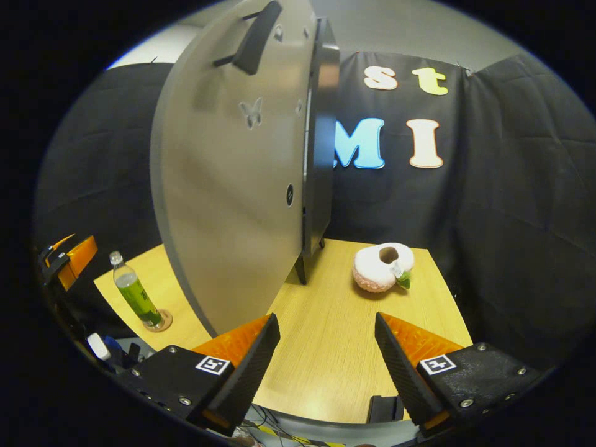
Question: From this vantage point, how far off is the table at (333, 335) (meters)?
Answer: Roughly 0.354 m.

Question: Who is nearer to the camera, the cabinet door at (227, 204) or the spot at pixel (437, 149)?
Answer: It looks like the cabinet door at (227, 204) is nearer.

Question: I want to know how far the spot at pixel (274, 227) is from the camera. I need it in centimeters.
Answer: Roughly 31.2 cm.

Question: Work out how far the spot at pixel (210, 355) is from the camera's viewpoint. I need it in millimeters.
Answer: I'd estimate 81 mm.

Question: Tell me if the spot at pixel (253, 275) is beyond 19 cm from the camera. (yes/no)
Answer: yes

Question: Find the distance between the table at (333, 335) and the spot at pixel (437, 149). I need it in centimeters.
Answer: Around 92.8 cm, point to point.

